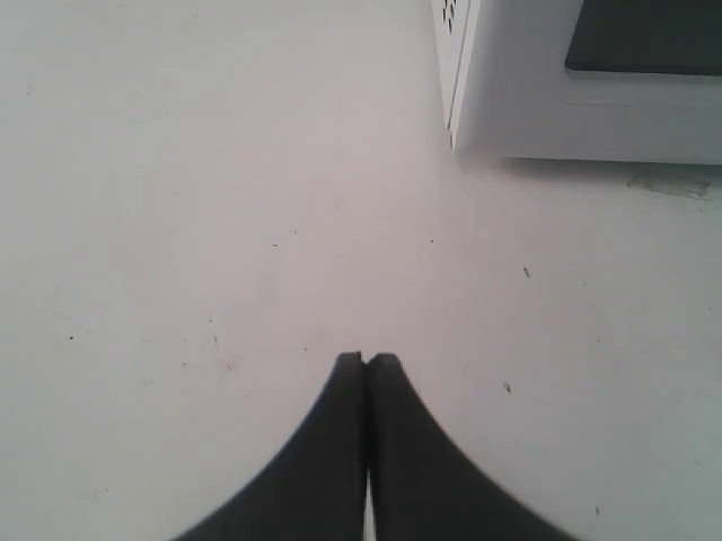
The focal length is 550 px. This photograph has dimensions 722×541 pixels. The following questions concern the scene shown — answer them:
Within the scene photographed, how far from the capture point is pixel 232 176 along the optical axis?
1.148ft

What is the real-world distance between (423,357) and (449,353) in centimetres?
1.3

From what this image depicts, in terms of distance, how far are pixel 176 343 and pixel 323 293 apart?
73 millimetres

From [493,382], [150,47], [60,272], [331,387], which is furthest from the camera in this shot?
[150,47]

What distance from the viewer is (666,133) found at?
0.33m

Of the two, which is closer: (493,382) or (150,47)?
(493,382)

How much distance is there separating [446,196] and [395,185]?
33mm

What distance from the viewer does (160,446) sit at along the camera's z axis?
218 mm

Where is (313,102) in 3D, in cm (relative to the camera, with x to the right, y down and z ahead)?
(-3.5, -10.9, 42.3)

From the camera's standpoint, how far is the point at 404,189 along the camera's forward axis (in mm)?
349

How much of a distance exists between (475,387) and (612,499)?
0.07 meters

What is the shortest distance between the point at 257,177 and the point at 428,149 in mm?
119

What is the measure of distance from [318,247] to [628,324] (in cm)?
16.3

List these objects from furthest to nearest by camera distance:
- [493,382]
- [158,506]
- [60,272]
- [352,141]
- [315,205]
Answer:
[352,141], [315,205], [60,272], [493,382], [158,506]

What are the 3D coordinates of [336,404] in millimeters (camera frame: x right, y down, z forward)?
(-4, 26, 93)

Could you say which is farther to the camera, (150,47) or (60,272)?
(150,47)

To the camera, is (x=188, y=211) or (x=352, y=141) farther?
(x=352, y=141)

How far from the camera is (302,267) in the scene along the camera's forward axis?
294mm

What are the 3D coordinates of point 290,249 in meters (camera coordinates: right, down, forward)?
(-0.038, 0.002, 0.304)

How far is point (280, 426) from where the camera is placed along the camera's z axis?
0.745 ft

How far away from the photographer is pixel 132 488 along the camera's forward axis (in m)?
0.21

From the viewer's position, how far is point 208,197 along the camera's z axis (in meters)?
0.33

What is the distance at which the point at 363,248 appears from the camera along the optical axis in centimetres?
30.8
